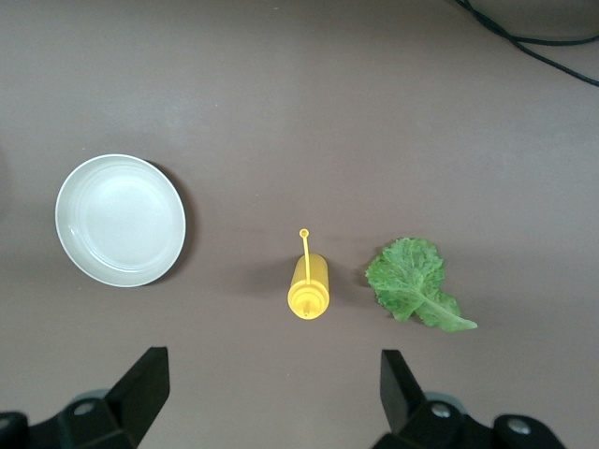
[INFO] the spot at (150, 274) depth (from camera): 0.549m
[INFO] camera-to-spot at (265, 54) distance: 0.509m
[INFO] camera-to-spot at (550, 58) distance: 0.488m
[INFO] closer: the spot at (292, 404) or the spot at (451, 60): the spot at (451, 60)
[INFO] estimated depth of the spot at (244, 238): 0.551m
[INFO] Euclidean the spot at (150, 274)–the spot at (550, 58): 0.647m
